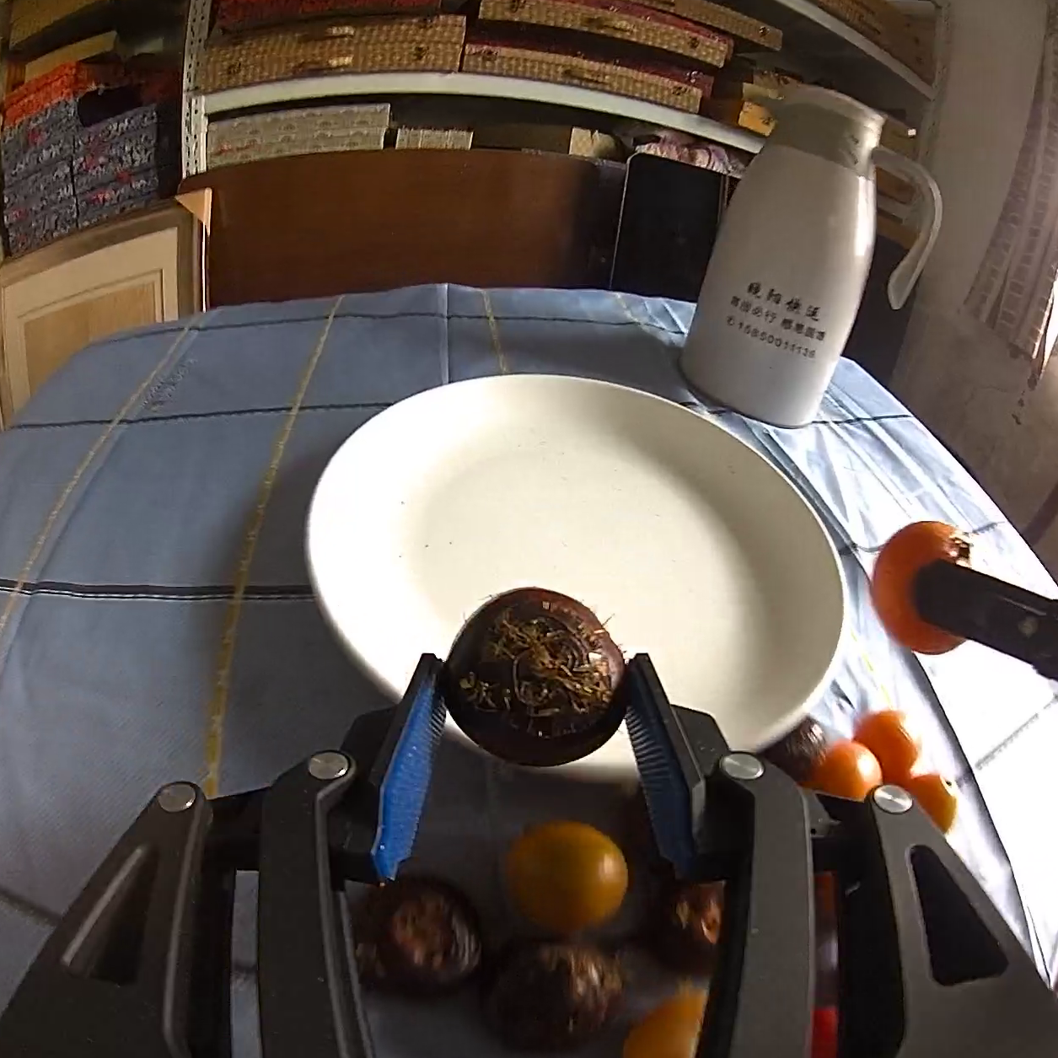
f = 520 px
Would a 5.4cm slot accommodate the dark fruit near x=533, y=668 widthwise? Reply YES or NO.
YES
